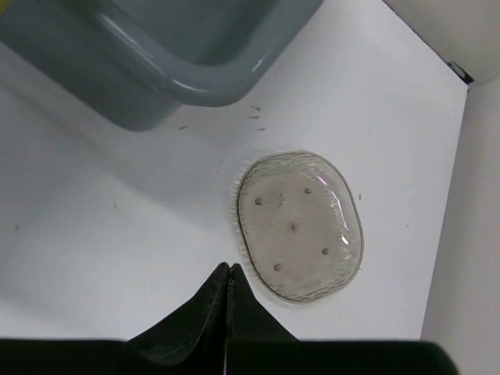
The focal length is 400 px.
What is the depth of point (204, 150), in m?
0.369
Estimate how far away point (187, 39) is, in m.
0.376
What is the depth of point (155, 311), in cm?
31.9
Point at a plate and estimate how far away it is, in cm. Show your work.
Position in the image: (300, 227)
Edge pixels: (275, 154), (323, 297)
Span in pixels = sqrt((323 - 275)^2 + (297 - 154)^2) = 151 px
Actual span ≈ 15.1 cm
Distance from the camera = focal length * actual span / span in pixels = 400 * 15.1 / 151 = 40.0 cm
